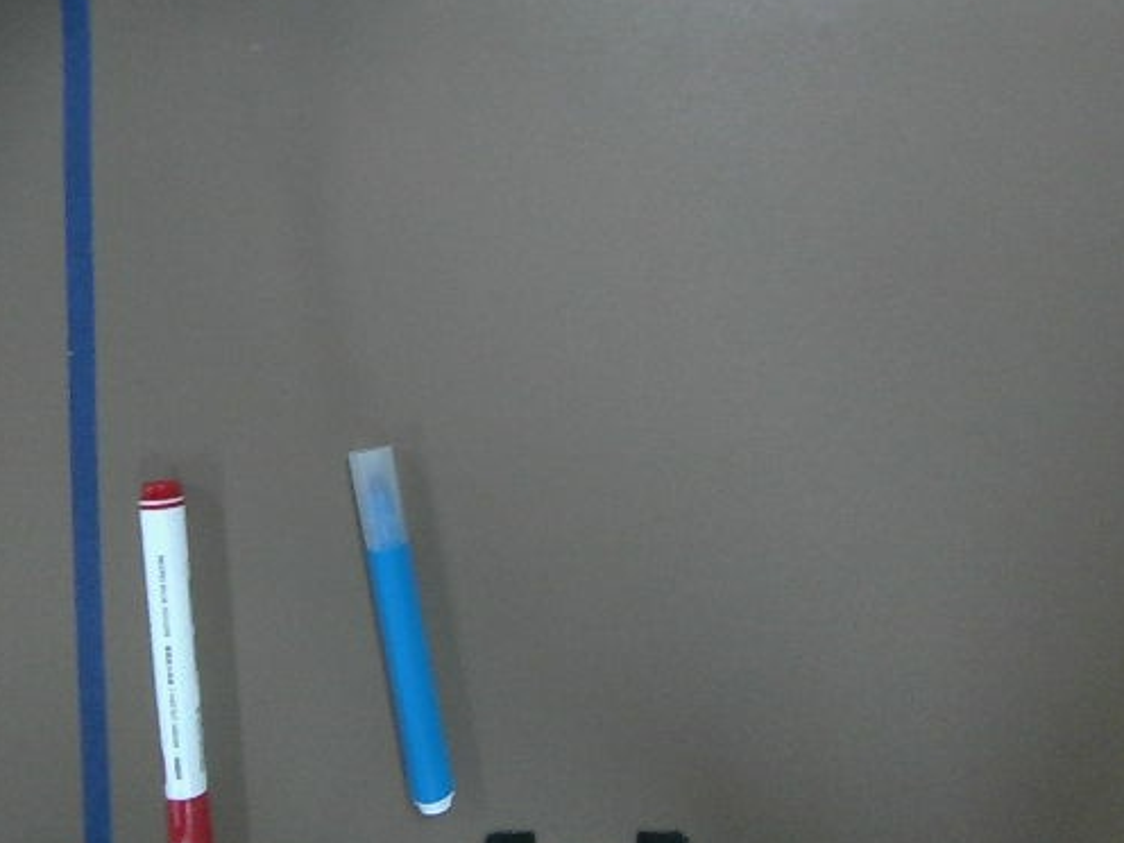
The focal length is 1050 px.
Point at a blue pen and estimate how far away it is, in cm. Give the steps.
Position in the image: (375, 479)
Edge pixels: (369, 449), (435, 812)
Apparent size = √((435 − 369)² + (812 − 449)²) = 369 px
Actual size ≈ 12.9 cm
Distance from the camera = focal length × actual size ÷ apparent size = 1050 × 12.9 ÷ 369 = 36.7 cm
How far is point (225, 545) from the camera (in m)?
0.38
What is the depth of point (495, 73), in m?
0.38
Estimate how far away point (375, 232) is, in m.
0.38
